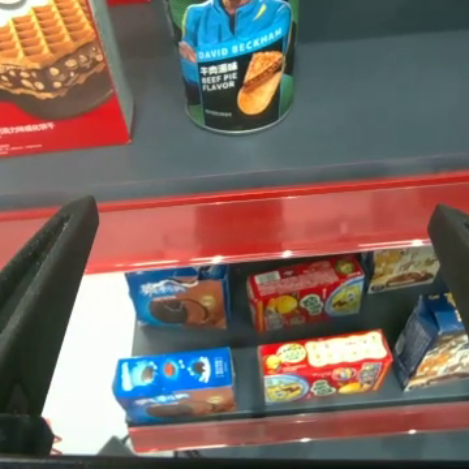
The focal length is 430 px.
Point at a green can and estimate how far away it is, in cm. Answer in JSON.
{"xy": [232, 65], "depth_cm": 21.1}
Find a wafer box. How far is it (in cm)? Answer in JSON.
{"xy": [22, 65], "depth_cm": 20.0}
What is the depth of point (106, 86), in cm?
21.3
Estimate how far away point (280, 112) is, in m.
0.243
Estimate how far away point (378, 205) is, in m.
0.218
